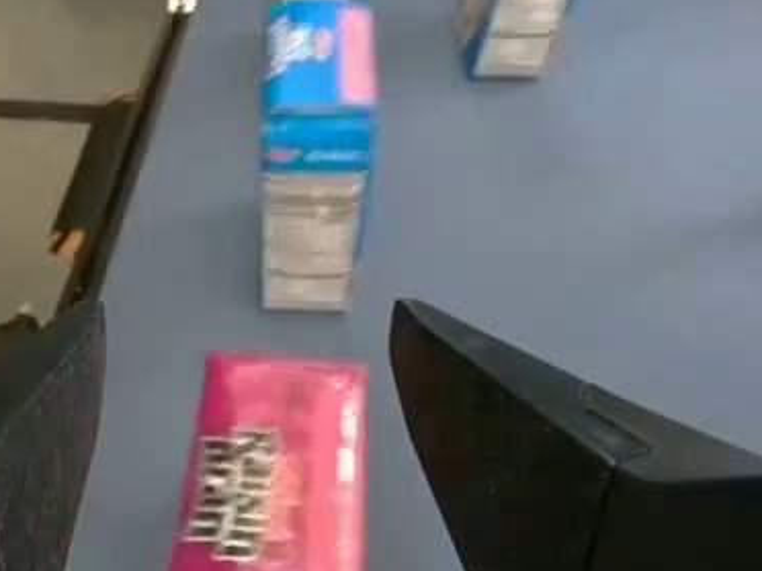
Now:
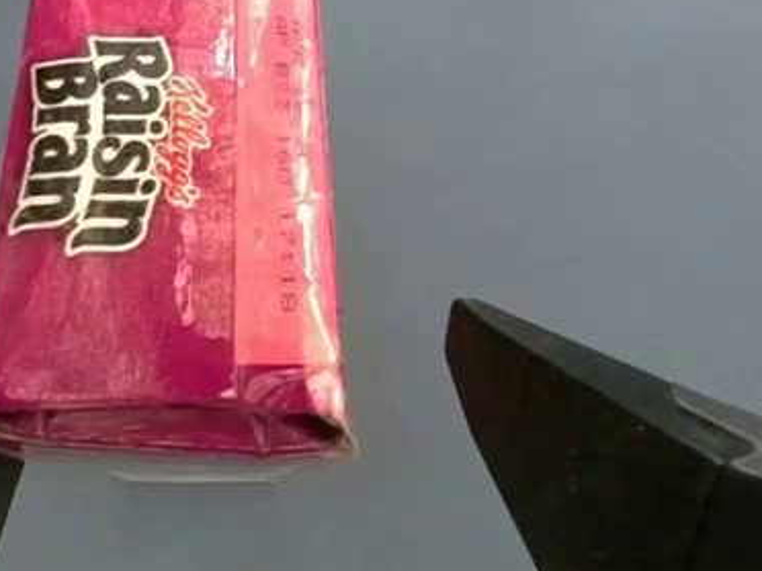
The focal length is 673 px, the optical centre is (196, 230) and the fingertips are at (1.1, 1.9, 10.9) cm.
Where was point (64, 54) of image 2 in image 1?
[220, 433]
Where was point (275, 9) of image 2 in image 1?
[339, 419]
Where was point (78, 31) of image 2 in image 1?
[228, 421]
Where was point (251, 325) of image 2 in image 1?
out of view
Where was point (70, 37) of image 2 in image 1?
[224, 424]
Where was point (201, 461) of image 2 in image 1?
out of view
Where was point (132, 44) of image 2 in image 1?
[257, 434]
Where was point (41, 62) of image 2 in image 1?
[206, 436]
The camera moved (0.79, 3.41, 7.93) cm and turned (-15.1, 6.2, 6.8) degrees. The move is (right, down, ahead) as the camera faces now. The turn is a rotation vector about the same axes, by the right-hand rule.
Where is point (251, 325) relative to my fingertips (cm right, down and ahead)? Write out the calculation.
Same point in image 1: out of view, so can't triangulate
Estimated depth ≈ 7.6 cm
Right of the camera = (x - centre x) × depth / focal length = (251 - 196) × 7.6 / 673 = 0.6 cm
Down from the camera = (y - centre y) × depth / focal length = (325 - 230) × 7.6 / 673 = 1.1 cm
Offset = (right, down, depth) - fingertips = (0.6, 1.1, 7.6) - (1.1, 1.9, 10.9) = (-0.5, -0.8, -3.3) cm
Would the fingertips close on that exact spot? no
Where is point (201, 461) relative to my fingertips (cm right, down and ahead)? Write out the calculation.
Same point in image 1: out of view, so can't triangulate
Estimated depth ≈ 9.2 cm
Right of the camera = (x - centre x) × depth / focal length = (201 - 196) × 9.2 / 673 = 0.1 cm
Down from the camera = (y - centre y) × depth / focal length = (461 - 230) × 9.2 / 673 = 3.2 cm
Offset = (right, down, depth) - fingertips = (0.1, 3.2, 9.2) - (1.1, 1.9, 10.9) = (-1.0, 1.3, -1.7) cm
Would the fingertips close on that exact spot? yes
